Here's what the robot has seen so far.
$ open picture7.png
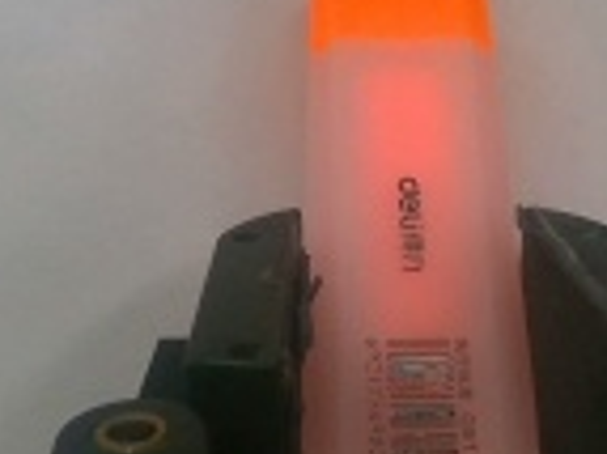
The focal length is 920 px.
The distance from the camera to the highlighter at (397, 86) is 9.9 cm.
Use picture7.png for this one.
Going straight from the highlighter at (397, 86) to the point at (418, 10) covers 1.1 cm.
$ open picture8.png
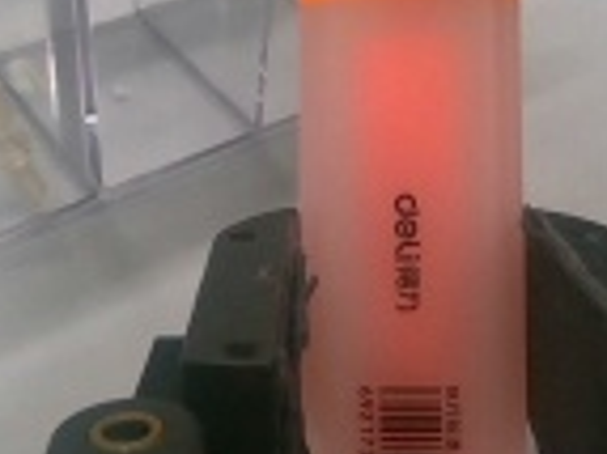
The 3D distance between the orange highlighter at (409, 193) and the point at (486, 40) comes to 1.7 cm.
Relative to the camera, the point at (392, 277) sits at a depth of 8.9 cm.
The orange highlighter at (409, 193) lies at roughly 9.0 cm from the camera.
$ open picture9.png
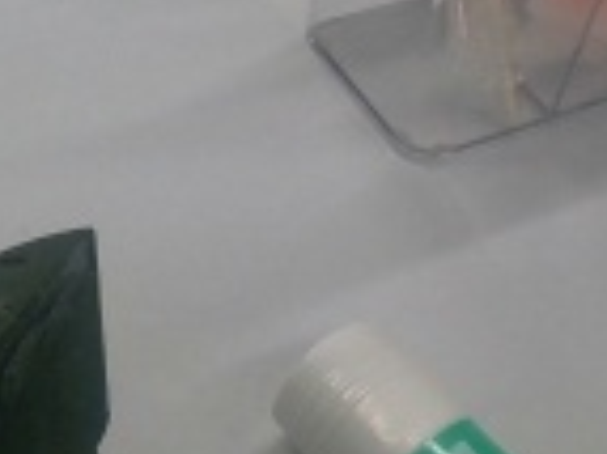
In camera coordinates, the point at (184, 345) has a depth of 18.7 cm.
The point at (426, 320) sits 19.7 cm from the camera.
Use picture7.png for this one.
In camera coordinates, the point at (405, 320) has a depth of 8.5 cm.
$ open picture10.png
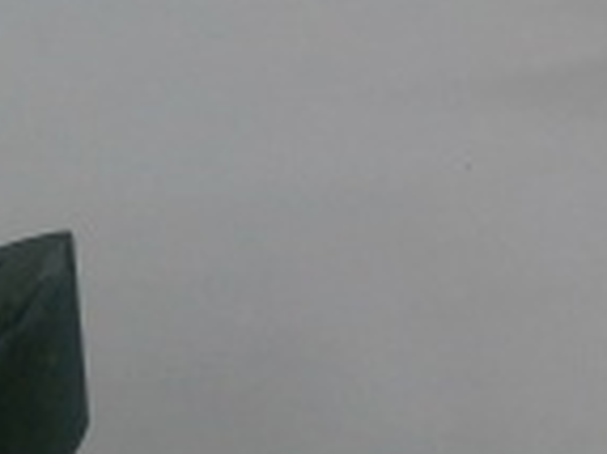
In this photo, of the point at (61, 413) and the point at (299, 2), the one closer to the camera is the point at (61, 413).
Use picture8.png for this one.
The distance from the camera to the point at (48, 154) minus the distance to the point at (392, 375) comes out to 9.6 cm.
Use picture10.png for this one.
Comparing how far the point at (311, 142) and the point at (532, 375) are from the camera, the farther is the point at (311, 142).
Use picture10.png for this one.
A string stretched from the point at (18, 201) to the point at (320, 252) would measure 6.3 cm.
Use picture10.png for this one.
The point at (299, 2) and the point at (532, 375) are 12.1 cm apart.
